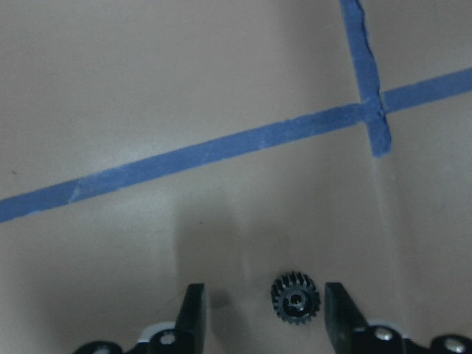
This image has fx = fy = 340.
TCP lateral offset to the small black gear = 1.5 centimetres right
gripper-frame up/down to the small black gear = 0.3 centimetres up
